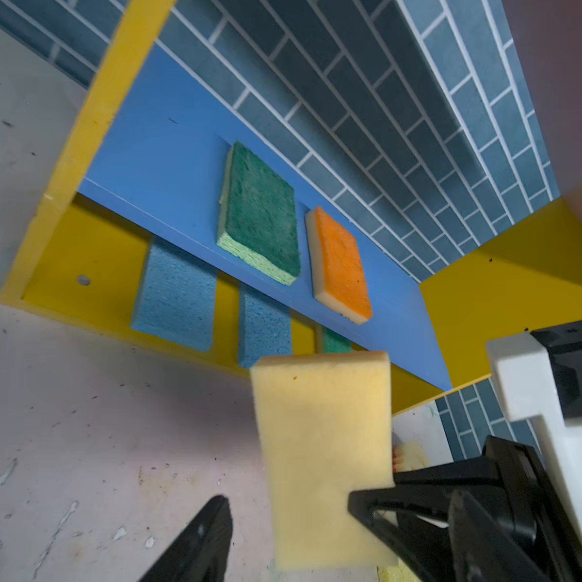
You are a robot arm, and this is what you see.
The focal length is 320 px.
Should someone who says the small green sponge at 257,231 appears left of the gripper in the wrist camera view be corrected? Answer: No.
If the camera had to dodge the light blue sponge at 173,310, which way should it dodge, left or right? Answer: Right.
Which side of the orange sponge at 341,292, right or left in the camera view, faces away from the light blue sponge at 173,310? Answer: Right.
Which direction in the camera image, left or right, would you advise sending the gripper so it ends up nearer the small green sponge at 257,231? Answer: Left.
